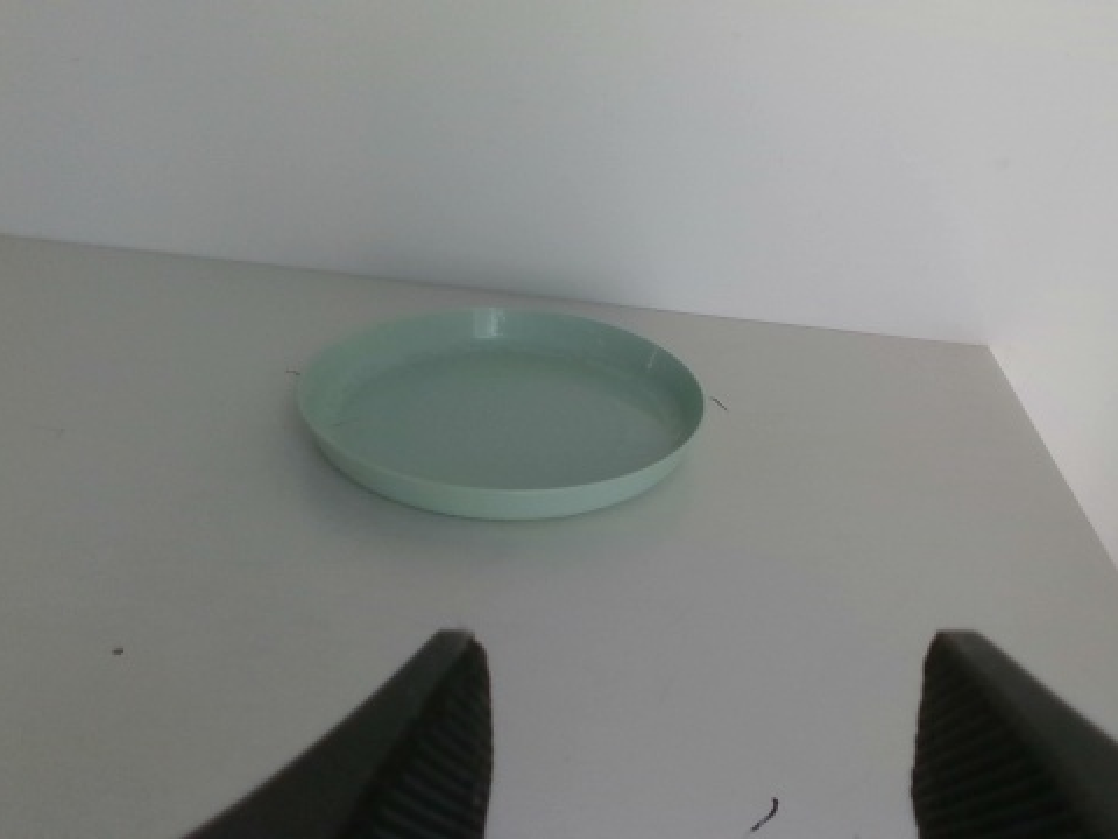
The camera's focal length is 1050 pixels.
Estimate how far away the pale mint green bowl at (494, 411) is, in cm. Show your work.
True span ≈ 17.9 cm
Edge pixels: (301, 413), (702, 413)
Apparent span = 702 − 301 = 401 px
Depth = focal length × true span ÷ apparent span = 1050 × 17.9 ÷ 401 = 46.9 cm
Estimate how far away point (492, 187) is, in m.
0.618
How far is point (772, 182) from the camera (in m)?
0.609
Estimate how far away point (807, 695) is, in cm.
35.1
